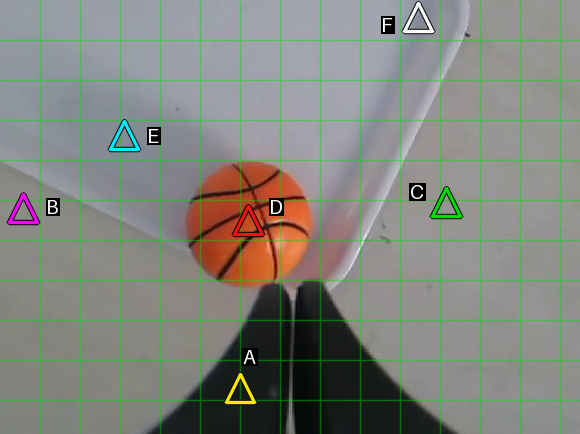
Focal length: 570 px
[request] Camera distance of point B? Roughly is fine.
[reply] 31 cm
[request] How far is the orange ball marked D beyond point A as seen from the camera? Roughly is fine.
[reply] 17 cm
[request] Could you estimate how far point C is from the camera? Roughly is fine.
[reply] 31 cm
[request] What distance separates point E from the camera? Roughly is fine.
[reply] 31 cm
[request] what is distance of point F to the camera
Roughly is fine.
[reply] 31 cm
